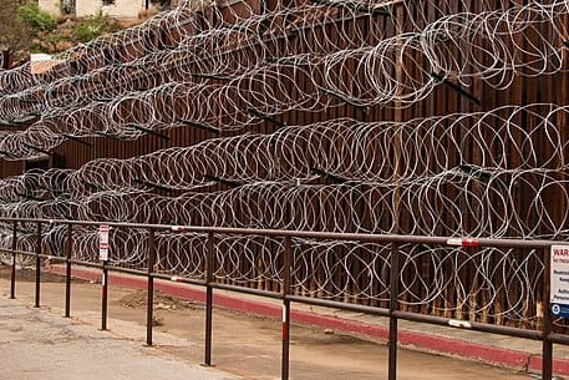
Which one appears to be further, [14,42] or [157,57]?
[14,42]

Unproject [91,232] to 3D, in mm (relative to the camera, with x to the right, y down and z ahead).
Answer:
(-4148, 904, 20752)

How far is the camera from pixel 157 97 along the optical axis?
62.4 ft

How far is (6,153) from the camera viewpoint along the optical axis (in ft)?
86.5

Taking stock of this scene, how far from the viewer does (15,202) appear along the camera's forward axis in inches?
988

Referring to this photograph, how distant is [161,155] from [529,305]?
9.74 metres

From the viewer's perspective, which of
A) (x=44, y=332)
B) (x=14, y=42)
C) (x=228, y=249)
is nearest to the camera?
(x=44, y=332)

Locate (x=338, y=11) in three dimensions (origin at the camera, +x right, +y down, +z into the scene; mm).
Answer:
(772, -2561, 13544)

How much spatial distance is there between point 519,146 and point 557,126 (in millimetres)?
670

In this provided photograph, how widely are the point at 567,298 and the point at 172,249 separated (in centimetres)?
1284

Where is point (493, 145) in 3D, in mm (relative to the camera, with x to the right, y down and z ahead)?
(2400, -514, 10763)

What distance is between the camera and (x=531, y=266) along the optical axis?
407 inches

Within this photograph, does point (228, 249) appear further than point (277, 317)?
Yes

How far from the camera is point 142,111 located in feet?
63.5

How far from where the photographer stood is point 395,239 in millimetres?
6240

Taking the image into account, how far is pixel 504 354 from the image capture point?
9457 mm

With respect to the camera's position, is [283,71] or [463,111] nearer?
[463,111]

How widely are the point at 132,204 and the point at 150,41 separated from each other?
338cm

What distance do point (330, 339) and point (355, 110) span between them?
3455mm

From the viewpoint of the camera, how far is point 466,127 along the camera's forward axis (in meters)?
11.2

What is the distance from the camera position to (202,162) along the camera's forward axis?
672 inches

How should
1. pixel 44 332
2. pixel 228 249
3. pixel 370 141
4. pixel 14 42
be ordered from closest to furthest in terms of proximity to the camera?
pixel 44 332
pixel 370 141
pixel 228 249
pixel 14 42

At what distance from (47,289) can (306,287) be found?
5.11 metres
